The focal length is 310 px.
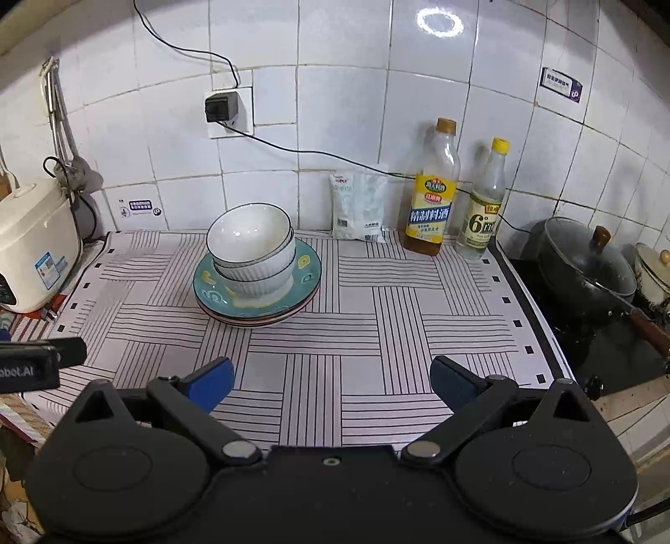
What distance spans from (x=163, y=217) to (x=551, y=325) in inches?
33.94

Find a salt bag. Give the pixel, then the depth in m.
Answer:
(358, 207), 0.558 m

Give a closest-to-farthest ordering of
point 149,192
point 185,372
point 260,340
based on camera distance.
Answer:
point 185,372 < point 260,340 < point 149,192

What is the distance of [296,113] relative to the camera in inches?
18.97

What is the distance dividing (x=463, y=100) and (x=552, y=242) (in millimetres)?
316

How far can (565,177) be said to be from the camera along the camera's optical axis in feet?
1.78

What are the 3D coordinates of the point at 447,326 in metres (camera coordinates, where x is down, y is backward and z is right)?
(0.058, -0.464, 0.182)

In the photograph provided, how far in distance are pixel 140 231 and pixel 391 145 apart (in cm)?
56.7

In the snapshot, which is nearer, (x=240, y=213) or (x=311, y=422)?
(x=311, y=422)

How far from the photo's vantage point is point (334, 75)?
0.43 m

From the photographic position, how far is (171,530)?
0.108ft

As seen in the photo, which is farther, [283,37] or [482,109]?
[482,109]

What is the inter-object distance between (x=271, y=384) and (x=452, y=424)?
1.131ft

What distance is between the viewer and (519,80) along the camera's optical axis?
410mm

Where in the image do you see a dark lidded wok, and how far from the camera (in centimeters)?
(586,264), 44.8 centimeters

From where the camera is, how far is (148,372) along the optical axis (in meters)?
0.38

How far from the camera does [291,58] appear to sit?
41.0cm

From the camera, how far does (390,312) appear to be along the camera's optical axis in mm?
482

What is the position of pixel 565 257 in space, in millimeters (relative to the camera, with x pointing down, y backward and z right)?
(-60, -457, 437)
